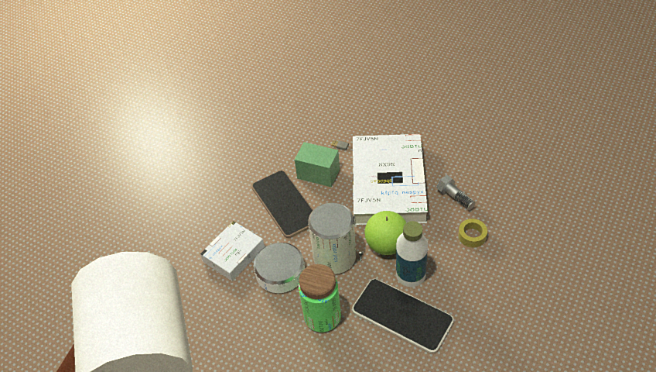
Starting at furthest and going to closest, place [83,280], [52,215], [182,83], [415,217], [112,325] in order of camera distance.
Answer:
1. [182,83]
2. [52,215]
3. [415,217]
4. [83,280]
5. [112,325]

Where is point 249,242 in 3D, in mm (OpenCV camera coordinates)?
(-136, 99, 1209)

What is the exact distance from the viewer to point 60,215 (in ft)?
4.309

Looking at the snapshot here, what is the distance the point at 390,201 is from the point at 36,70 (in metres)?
0.901

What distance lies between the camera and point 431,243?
3.988ft

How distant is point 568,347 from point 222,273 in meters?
0.575

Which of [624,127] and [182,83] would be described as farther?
[182,83]

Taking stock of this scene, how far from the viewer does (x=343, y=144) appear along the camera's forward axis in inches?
53.96

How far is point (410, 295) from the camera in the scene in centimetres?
114.3

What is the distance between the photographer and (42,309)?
1182 mm

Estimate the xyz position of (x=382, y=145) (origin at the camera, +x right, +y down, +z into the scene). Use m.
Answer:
(0.104, -0.077, 1.329)

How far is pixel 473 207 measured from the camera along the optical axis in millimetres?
1249

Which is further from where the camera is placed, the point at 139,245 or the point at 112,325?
the point at 139,245

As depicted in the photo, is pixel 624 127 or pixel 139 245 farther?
pixel 624 127

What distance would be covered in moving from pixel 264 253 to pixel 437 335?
316 mm

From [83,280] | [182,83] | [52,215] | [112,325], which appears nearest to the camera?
[112,325]

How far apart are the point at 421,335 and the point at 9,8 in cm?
134.8

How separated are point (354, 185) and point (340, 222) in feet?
0.531

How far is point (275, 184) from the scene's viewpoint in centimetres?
131.6

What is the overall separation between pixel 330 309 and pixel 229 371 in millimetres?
188

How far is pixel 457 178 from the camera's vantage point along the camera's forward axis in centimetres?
130.6

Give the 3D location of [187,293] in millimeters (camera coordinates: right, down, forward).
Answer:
(-239, 182, 1184)

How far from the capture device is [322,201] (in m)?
1.292
